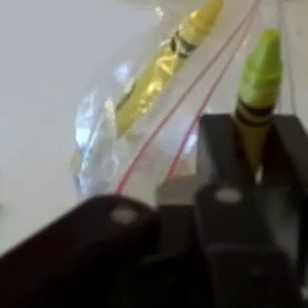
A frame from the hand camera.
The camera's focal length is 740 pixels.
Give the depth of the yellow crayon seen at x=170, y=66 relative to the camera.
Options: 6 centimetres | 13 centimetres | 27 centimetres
27 centimetres
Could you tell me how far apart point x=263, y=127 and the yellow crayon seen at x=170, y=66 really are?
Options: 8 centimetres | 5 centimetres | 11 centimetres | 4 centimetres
11 centimetres
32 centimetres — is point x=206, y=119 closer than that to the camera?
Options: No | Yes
Yes
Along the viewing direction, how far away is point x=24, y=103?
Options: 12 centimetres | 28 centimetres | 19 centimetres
28 centimetres
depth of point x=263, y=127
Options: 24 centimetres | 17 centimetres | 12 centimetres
17 centimetres
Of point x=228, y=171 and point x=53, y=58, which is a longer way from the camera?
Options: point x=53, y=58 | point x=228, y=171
point x=53, y=58
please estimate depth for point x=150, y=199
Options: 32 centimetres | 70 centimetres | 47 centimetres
32 centimetres
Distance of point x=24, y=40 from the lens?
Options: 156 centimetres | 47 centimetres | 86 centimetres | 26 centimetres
26 centimetres
